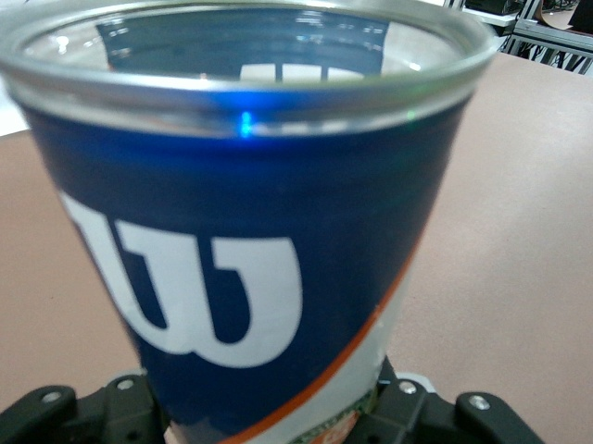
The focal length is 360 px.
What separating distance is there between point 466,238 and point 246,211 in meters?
0.330

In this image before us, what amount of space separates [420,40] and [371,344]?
0.115 m

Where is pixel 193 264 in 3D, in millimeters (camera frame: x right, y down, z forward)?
(-19, 7, 65)

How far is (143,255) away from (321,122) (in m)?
0.040

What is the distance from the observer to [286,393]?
81 mm

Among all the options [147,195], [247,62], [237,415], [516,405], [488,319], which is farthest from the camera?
[488,319]

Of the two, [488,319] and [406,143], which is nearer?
[406,143]

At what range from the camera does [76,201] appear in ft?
0.219

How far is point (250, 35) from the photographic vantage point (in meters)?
0.142

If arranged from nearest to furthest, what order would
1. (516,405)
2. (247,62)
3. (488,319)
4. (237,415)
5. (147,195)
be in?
(147,195) → (237,415) → (247,62) → (516,405) → (488,319)

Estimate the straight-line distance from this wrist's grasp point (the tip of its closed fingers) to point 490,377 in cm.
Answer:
16.1

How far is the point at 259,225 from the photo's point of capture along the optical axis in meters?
0.062

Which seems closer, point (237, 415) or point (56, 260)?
point (237, 415)

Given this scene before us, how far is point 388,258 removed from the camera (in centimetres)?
8.4

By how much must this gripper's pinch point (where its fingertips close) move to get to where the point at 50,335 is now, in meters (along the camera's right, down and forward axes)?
(-0.151, 0.009, 0.066)

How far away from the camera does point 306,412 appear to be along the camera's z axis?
0.087 m

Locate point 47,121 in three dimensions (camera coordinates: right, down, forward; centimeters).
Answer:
(-4.3, -1.8, 6.0)

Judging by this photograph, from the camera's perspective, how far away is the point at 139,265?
67 mm

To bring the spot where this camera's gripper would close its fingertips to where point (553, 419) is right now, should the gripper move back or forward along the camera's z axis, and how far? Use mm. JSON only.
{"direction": "forward", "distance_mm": 56}

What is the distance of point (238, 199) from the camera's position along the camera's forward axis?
0.198ft

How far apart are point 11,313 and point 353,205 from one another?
0.898ft

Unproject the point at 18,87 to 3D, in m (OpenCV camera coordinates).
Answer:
(-0.047, -0.023, 0.060)

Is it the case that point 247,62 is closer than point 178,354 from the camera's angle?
No

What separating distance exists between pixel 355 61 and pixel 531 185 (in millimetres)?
389

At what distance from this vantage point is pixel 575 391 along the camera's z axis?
0.772 feet

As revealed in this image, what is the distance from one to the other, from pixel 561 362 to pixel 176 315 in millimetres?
287

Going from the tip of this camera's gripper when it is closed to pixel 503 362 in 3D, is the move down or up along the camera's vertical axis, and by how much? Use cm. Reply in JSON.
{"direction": "down", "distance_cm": 3.2}
